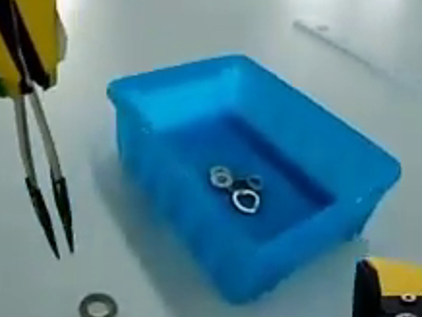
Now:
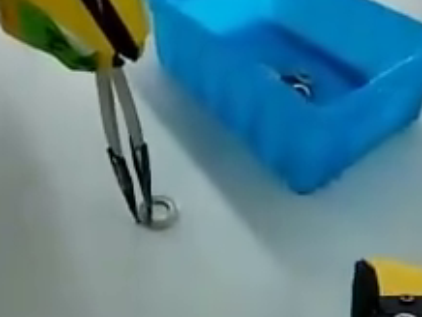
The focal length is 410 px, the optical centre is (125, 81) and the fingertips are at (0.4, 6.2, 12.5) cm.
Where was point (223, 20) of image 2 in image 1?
[185, 114]
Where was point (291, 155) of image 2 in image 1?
[230, 269]
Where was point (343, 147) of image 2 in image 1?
[279, 269]
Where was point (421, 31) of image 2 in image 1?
[375, 155]
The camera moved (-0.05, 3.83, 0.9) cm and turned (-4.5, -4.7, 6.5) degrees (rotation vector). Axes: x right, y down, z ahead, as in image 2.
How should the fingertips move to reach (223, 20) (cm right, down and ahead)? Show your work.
Match in image 1: (185, 114)
Lens distortion: small
Corrected for the turn = (185, 114) rotated by (4.5, 4.7, -6.5) degrees = (221, 73)
Parallax in y = 73 - 20 = 53 px
Pixels from centre = 73 - 81 = -8 px
Depth = (focal length * move down - pixels from centre * move ahead) / parallax = (410 * 3.83 - (-8) * 0.9) / 53 = (1570.3 - (-7.2)) / 53 = 1577.5 / 53 = 29.8 cm
Right of the camera ≈ 7.3 cm
Down from the camera ≈ -4.6 cm
From the fingertips = (right, down, depth) - fingertips = (7.3, -4.6, 29.8) - (0.4, 6.2, 12.5) = (6.9, -10.8, 17.3) cm
Between the fingers? no
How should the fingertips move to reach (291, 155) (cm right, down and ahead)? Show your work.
Match in image 1: (230, 269)
Lens distortion: too large to triangulate
Depth by eye ≈ 17.3 cm
Right of the camera ≈ 7.5 cm
Down from the camera ≈ 3.4 cm
From the fingertips = (right, down, depth) - fingertips = (7.5, 3.4, 17.3) - (0.4, 6.2, 12.5) = (7.1, -2.8, 4.8) cm
Between the fingers? no
